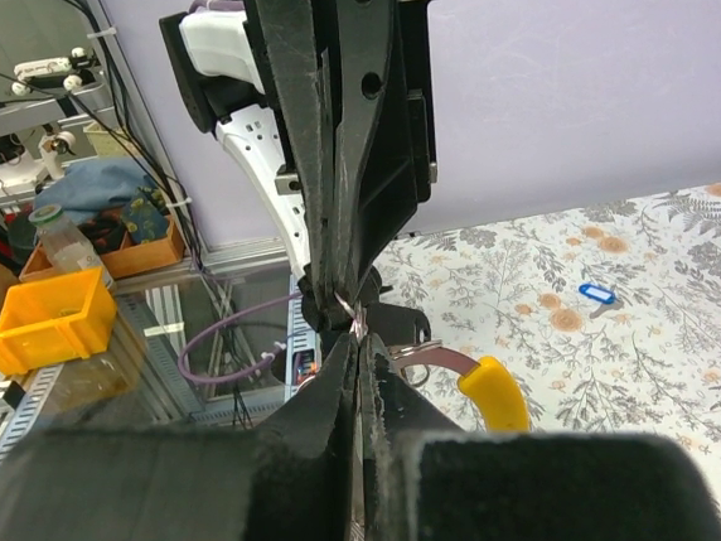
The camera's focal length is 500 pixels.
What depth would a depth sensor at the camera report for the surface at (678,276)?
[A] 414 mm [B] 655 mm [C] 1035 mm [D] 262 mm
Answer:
B
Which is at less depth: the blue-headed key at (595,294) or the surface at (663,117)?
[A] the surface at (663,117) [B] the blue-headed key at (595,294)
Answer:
B
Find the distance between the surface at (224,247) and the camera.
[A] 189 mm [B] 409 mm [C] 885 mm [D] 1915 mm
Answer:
C
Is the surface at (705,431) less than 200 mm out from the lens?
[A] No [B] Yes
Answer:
A
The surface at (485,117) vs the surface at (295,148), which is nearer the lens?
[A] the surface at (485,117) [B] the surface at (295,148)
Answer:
B
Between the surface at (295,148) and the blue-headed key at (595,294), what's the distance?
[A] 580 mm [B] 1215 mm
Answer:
A
